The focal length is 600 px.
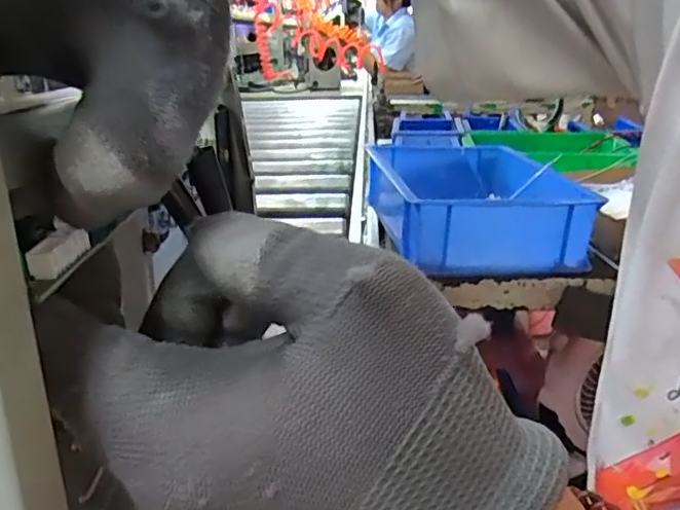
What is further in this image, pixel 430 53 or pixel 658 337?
pixel 430 53

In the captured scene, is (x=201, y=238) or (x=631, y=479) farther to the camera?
(x=631, y=479)

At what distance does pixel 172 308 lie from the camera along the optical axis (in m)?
0.172

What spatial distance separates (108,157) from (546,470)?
0.119 metres

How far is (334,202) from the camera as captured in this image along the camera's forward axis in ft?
3.413

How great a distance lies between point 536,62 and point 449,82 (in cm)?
5.1

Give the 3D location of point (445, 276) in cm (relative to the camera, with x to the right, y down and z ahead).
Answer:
(10.8, 2.2, 61.6)

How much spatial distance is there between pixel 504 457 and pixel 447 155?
0.745 metres

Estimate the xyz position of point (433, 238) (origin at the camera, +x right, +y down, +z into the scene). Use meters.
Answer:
(0.093, -0.017, 0.591)

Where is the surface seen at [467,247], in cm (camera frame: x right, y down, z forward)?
(12.8, -0.8, 60.1)

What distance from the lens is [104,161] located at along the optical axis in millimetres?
132

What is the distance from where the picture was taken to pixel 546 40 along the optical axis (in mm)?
314

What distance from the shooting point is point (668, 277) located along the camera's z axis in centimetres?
24.8

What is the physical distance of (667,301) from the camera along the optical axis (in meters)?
0.249

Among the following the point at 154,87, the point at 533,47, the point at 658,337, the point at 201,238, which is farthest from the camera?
the point at 533,47

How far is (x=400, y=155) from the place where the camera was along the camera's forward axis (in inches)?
32.74

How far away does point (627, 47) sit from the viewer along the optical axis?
0.969ft

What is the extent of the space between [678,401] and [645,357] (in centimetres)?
2.1

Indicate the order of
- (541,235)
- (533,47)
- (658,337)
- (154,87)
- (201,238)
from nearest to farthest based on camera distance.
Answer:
(154,87), (201,238), (658,337), (533,47), (541,235)

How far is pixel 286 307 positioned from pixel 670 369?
0.190 m

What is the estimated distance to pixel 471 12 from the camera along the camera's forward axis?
317mm

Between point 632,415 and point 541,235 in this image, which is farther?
point 541,235

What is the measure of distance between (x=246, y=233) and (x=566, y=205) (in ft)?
1.652
